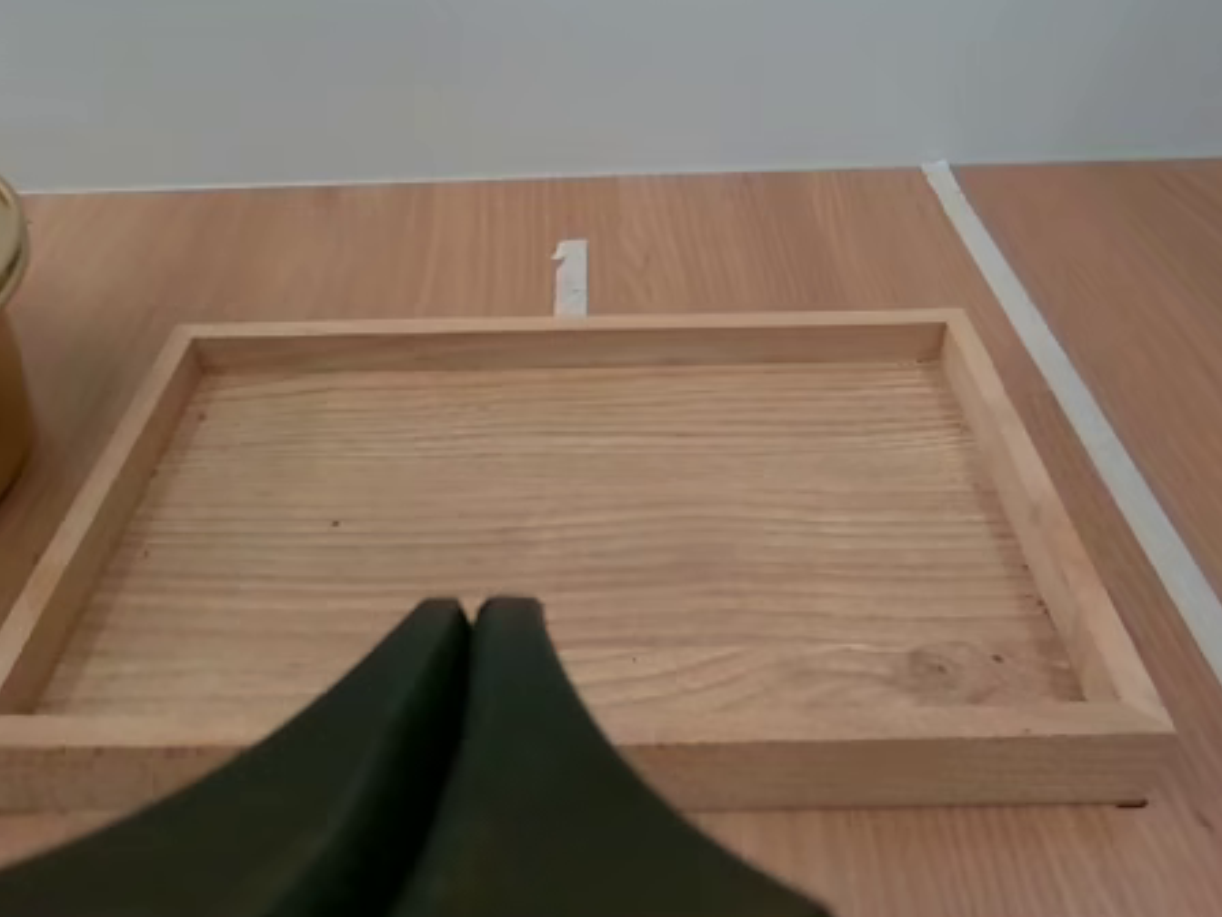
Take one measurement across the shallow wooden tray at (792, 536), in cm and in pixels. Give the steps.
Actual size: about 25.8 cm
Edge pixels: (33, 574), (1083, 555)
Size in pixels = sqrt((1083 - 33)^2 + (574 - 555)^2) = 1050 px
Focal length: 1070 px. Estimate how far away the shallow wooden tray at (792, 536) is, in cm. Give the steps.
Depth = focal length * actual size / size in pixels = 1070 * 25.8 / 1050 = 26.3 cm
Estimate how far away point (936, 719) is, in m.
0.222
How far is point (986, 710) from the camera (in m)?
0.223
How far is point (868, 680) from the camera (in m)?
0.248
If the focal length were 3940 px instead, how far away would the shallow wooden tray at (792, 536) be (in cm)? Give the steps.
Depth = focal length * actual size / size in pixels = 3940 * 25.8 / 1050 = 96.8 cm
